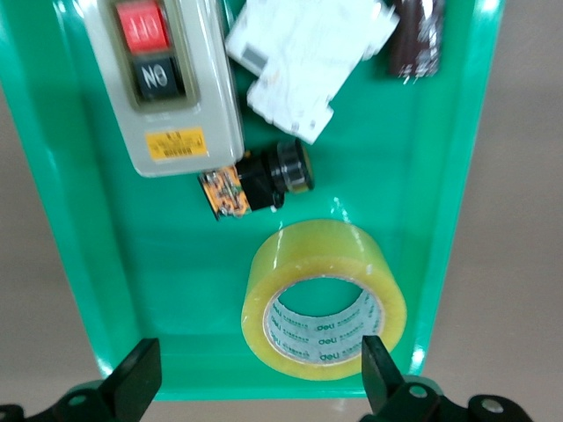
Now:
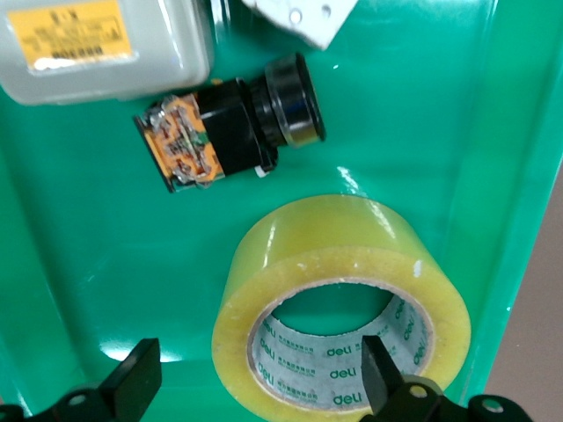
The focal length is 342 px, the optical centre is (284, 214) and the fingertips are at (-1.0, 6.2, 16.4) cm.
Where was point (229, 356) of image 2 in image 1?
[252, 324]
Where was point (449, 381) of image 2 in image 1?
[395, 343]
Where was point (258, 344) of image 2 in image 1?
[270, 319]
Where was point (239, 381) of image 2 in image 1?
[258, 341]
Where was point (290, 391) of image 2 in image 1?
[291, 351]
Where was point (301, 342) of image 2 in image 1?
[299, 320]
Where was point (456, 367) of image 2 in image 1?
[399, 333]
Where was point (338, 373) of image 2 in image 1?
[324, 341]
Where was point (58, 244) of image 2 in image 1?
[134, 250]
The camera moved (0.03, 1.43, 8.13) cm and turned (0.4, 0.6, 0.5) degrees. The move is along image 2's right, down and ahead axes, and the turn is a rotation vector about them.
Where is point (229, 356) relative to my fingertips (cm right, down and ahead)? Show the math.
In image 1: (252, 324)
Lens distortion: small
Corrected for the turn = (252, 324) rotated by (-0.4, -0.6, -0.5) degrees = (249, 327)
Shift in y = 327 - 356 = -29 px
Pixels from centre = 327 - 214 = 113 px
Depth = (focal length * move down - pixels from centre * move ahead) / shift = (342 * 1.43 - 113 * 8.13) / (-29) = (489.06 - 918.69) / (-29) = -429.63 / (-29) = 14.8 cm
Right of the camera = (x - centre x) * depth / focal length = (229 - 284) * 14.8 / 342 = -2.4 cm
Down from the camera = (y - centre y) * depth / focal length = (356 - 214) * 14.8 / 342 = 6.1 cm
Offset = (right, down, depth) - fingertips = (-2.4, 6.1, 14.8) - (-1.0, 6.2, 16.4) = (-1.4, -0.1, -1.6) cm
Between the fingers? yes
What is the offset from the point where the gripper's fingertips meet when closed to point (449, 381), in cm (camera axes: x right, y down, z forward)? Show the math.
In image 1: (395, 343)
Lens distortion: small
Corrected for the turn = (395, 343) rotated by (-0.4, -0.6, -0.5) degrees = (392, 344)
Shift in x = 392 - 449 = -57 px
Pixels from centre = 392 - 284 = 108 px
Depth = (focal length * move right - pixels from centre * move ahead) / shift = (342 * 0.03 - 108 * 8.13) / (-57) = (10.26 - 878.04) / (-57) = -867.78 / (-57) = 15.2 cm
Right of the camera = (x - centre x) * depth / focal length = (449 - 284) * 15.2 / 342 = 7.3 cm
Down from the camera = (y - centre y) * depth / focal length = (381 - 214) * 15.2 / 342 = 7.4 cm
Offset = (right, down, depth) - fingertips = (7.3, 7.4, 15.2) - (-1.0, 6.2, 16.4) = (8.3, 1.2, -1.2) cm
Between the fingers? no
